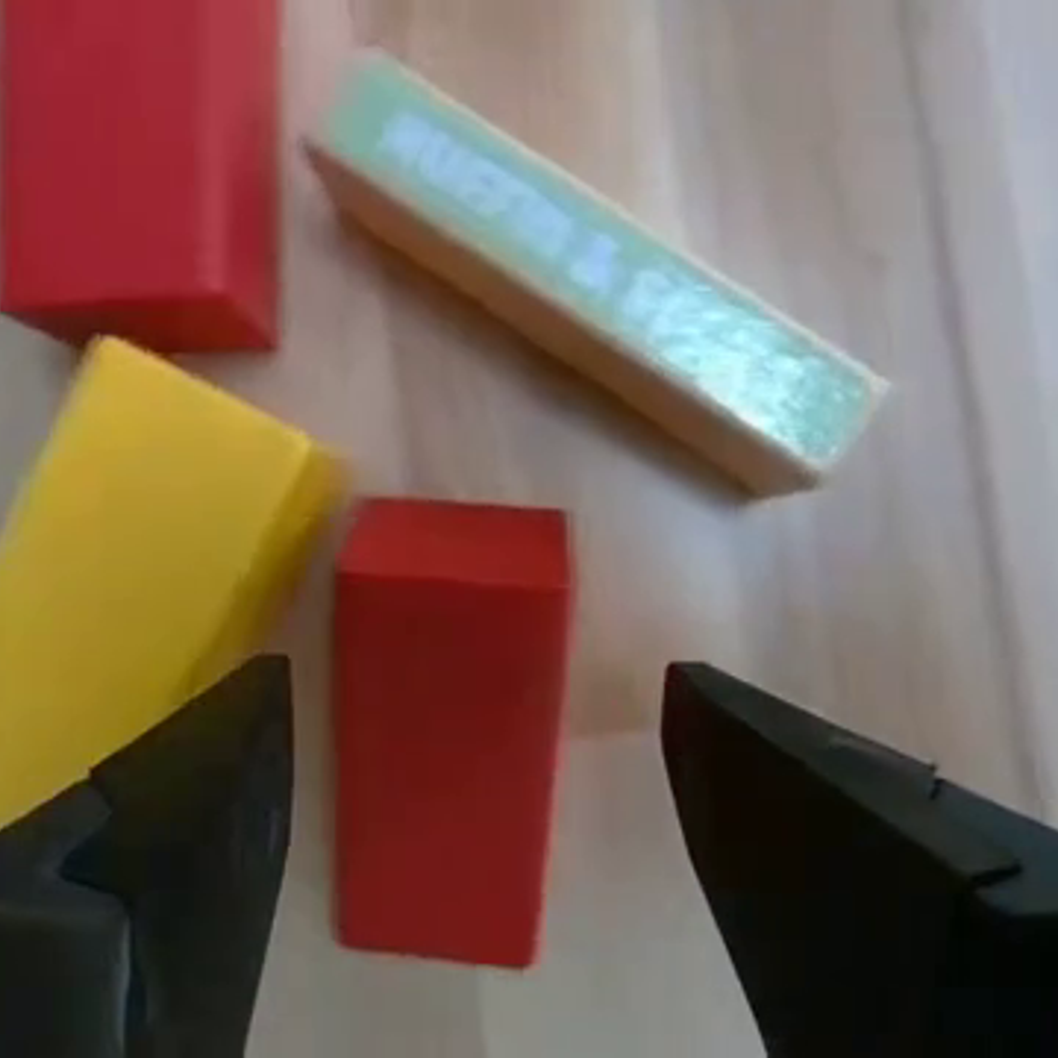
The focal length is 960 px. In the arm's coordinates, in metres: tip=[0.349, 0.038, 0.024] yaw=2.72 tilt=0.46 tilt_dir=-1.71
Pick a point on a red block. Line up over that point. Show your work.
Red block: pixel (451, 724)
Going straight down, the gripper lands at: (490, 692)
Gap right in the picture ≈ -0.006 m
Gap up in the picture ≈ -0.005 m
Picture right, in the arm's axes = (cos(yaw), sin(yaw)) = (cos(2.72), sin(2.72)) = (-0.912, 0.409)
Picture up, in the arm's axes = (-sin(yaw), cos(yaw)) = (-0.409, -0.912)
Move = gap right × picture right + gap up × picture up = -0.006 × (-0.912, 0.409) + (-0.005) × (-0.409, -0.912) = (0.008, 0.002) m
Target = tip + move = (0.349, 0.038) + (0.008, 0.002) = (0.357, 0.040) m
Distance to move = √(0.008² + 0.002²) = 0.008 m
Lined up to begin with (within 0.02 m)? 0.008 < 0.02, so yes
